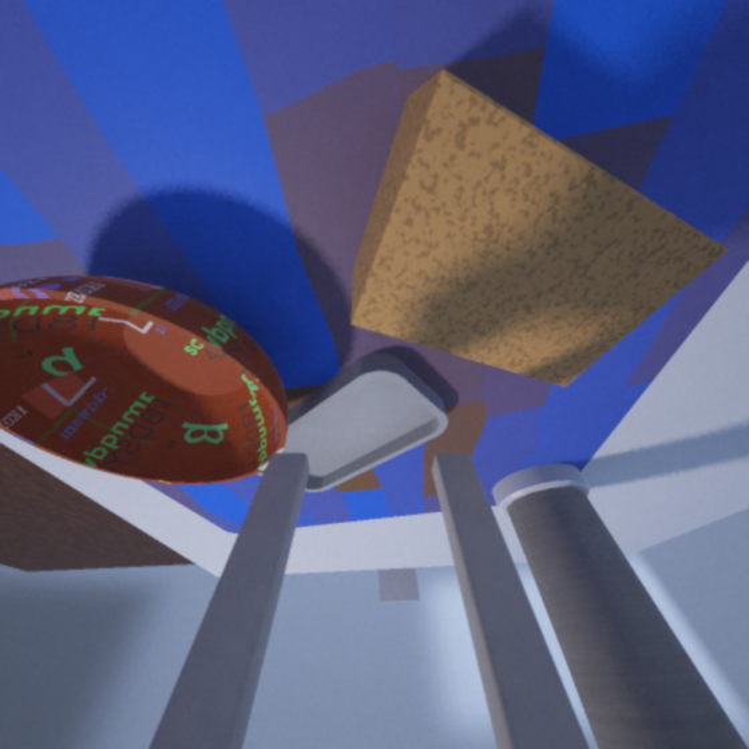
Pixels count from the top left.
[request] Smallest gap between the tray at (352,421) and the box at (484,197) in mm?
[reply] Approx. 41 mm.
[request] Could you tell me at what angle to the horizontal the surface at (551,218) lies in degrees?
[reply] Approx. 0 degrees.
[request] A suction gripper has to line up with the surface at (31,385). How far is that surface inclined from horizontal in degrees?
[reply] Approx. 70 degrees.
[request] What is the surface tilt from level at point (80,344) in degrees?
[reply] Approx. 47 degrees.
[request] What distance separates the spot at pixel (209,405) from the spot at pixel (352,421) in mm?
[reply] Approx. 93 mm.
